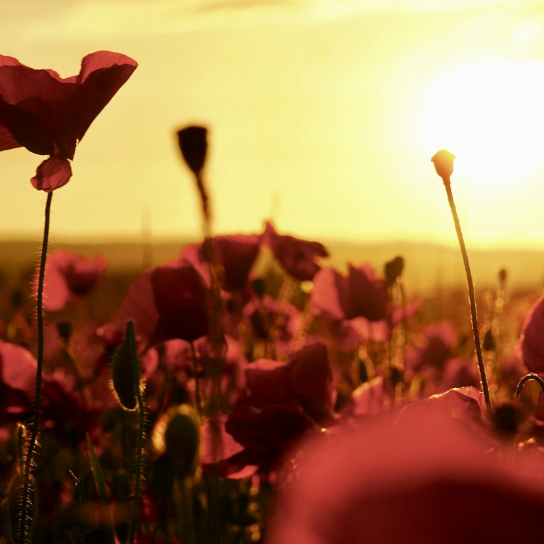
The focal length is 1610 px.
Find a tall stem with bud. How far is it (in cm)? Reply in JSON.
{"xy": [445, 174], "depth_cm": 66.4}
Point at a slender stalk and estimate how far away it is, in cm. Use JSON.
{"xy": [35, 413], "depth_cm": 67.4}
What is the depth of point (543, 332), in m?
0.783
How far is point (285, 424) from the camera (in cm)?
80.6
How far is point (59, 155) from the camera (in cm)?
77.2
